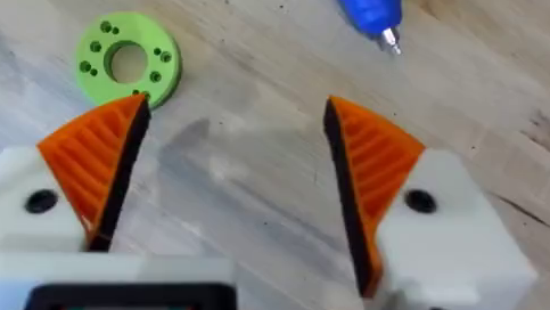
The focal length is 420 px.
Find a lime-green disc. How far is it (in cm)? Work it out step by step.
Pixel: (120, 30)
Edges: (77, 56), (180, 63)
Apparent size = sqrt((180 - 77)^2 + (63 - 56)^2) = 103 px
True size: about 8.9 cm
Distance from the camera = focal length * true size / apparent size = 420 * 8.9 / 103 = 36.3 cm
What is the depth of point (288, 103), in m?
0.375
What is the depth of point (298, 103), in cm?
37.5
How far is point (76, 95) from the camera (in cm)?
37.3
